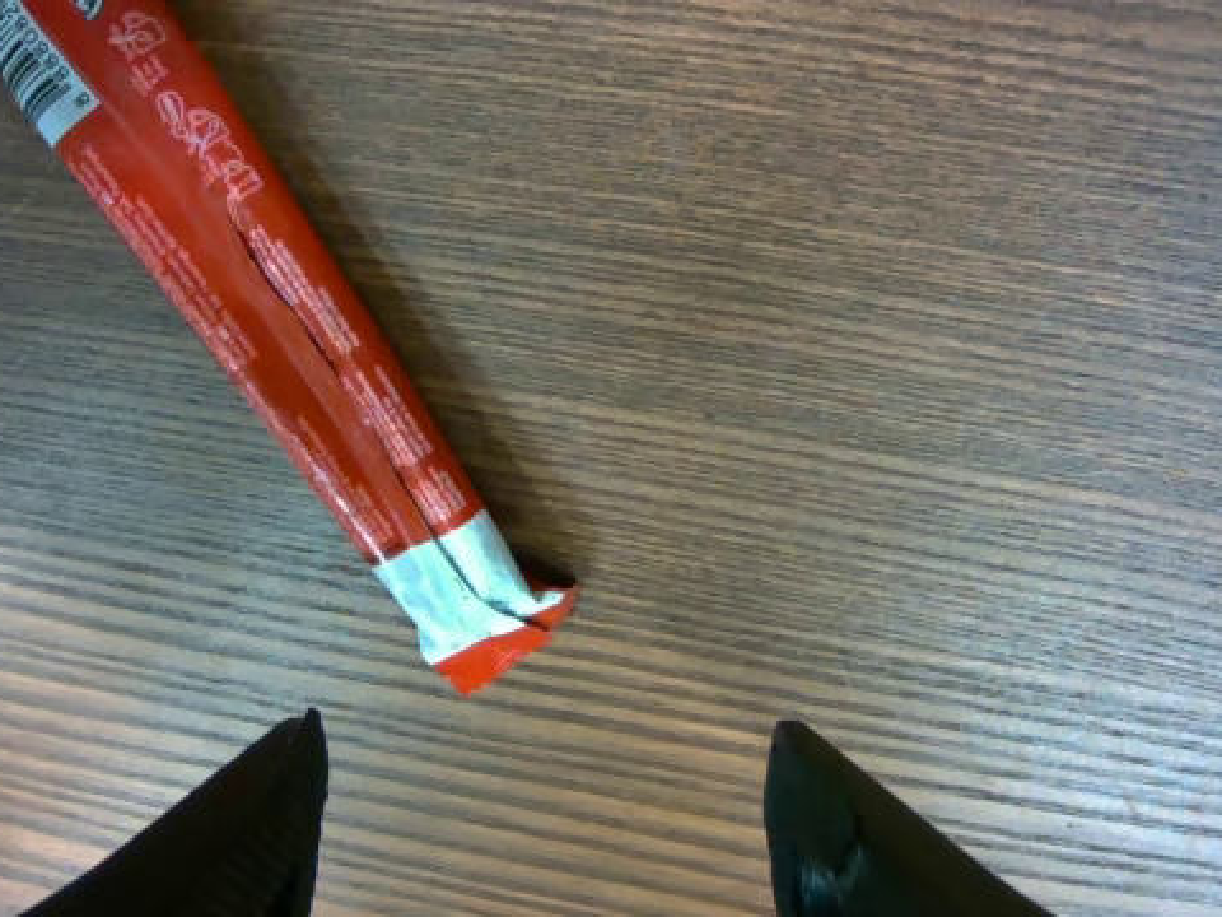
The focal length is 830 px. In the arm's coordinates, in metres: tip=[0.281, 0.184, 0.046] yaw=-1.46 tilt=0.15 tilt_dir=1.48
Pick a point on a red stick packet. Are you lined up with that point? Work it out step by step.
Red stick packet: at (108, 75)
Where the gripper would land: (592, 527)
Offset right in the picture ≈ -0.070 m
Offset up in the picture ≈ 0.074 m
Picture right, in the arm's axes = (cos(yaw), sin(yaw)) = (cos(-1.46), sin(-1.46)) = (0.111, -0.994)
Picture up, in the arm's axes = (-sin(yaw), cos(yaw)) = (0.994, 0.111)
Move = offset right · picture right + offset up · picture up = -0.070 · (0.111, -0.994) + 0.074 · (0.994, 0.111) = (0.066, 0.078) m
Target = tip + move = (0.281, 0.184) + (0.066, 0.078) = (0.347, 0.262) m
Length of the move = √(0.066² + 0.078²) = 0.102 m
Lined up (within 0.02 m)? 0.102 ≥ 0.02, so no
